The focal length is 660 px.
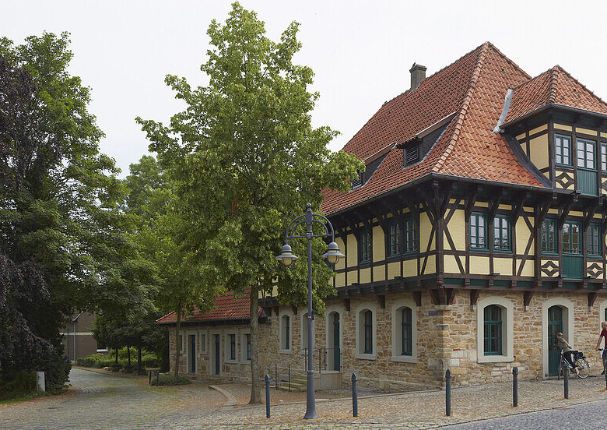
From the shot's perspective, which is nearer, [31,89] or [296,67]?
[296,67]

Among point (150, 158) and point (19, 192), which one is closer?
point (19, 192)

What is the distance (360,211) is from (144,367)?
29.3 metres

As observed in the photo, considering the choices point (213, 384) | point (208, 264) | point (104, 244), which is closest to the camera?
point (208, 264)

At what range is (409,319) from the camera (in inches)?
827

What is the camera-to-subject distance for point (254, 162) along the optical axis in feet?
59.2

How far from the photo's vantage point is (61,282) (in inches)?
959

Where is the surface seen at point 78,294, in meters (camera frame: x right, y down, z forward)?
(-8.14, 2.87, 24.01)

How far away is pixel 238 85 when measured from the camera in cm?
1706

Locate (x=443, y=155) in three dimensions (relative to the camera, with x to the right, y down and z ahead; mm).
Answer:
(4102, -1731, 19390)

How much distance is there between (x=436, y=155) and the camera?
2041cm

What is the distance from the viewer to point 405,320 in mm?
21282

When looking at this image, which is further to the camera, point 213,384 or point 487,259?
point 213,384

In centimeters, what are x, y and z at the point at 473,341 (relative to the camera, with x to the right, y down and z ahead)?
(507, 377, 1952)

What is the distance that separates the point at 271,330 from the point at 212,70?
50.8 ft

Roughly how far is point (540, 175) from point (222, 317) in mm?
17623

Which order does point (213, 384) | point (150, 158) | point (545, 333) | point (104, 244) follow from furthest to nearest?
point (150, 158) → point (213, 384) → point (104, 244) → point (545, 333)

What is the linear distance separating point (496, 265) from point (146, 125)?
432 inches

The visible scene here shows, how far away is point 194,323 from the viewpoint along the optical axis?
1435 inches

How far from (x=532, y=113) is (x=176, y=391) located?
1650 centimetres

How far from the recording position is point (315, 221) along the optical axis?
19700 millimetres

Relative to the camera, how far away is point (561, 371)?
20685 mm

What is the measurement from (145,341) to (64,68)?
2066 cm
